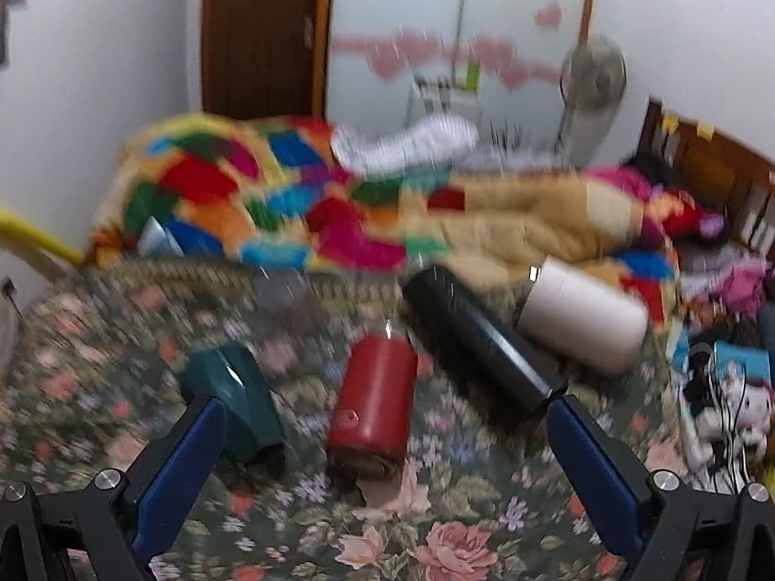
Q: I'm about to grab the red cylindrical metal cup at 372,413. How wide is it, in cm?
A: Approximately 5.6 centimeters.
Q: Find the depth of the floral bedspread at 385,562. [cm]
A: Approximately 22.0 centimeters.
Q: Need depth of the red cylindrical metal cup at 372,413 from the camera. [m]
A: Approximately 0.260 meters.
